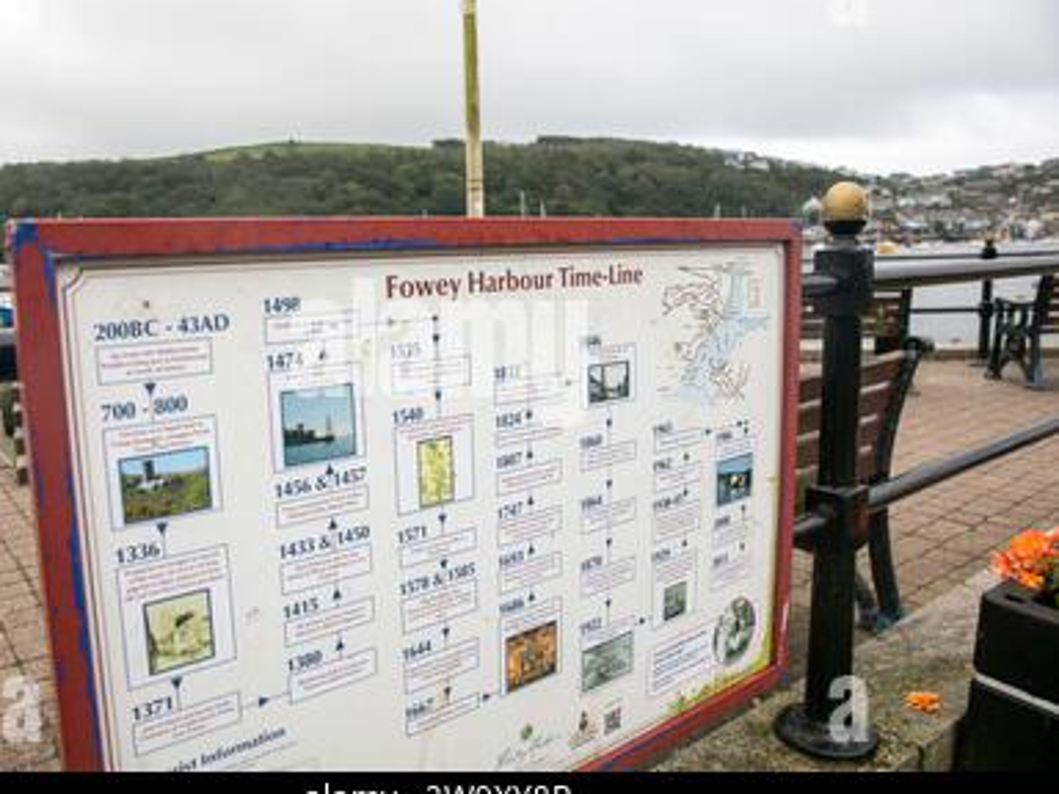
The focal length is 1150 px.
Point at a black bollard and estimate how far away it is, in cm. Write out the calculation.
Position in the image: (836, 500)
Opposite edges: (825, 754), (848, 186)
Size in pixels = sqrt((848 - 825)^2 + (754 - 186)^2) = 568 px
True size ≈ 118.9 cm
Distance from the camera = focal length * true size / size in pixels = 1150 * 118.9 / 568 = 240.7 cm
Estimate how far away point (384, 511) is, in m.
1.74
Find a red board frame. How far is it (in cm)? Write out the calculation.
Position in the image: (324, 241)
Opposite edges: (26, 412), (798, 362)
Size in pixels = sqrt((798 - 26)^2 + (412 - 362)^2) = 774 px
True size ≈ 101.1 cm
Distance from the camera = focal length * true size / size in pixels = 1150 * 101.1 / 774 = 150.2 cm
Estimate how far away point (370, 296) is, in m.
1.67
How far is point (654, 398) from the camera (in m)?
2.04
